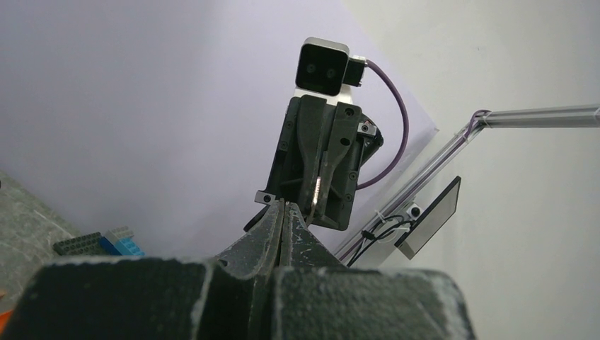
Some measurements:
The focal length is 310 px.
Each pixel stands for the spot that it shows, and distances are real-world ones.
The estimated distance from the spot at (232,18) to the spot at (414,121) is 56.6 cm.
Between the spot at (455,104) and the spot at (238,81), the more distant from the lens is the spot at (455,104).
The camera is separated from the spot at (252,200) by 79.9 cm.
Between the spot at (414,121) and the spot at (232,18), the lens is nearest to the spot at (232,18).
The range from the camera to the spot at (35,177) is 73.7 cm.
The scene depth at the spot at (134,211) is 77.6 cm.
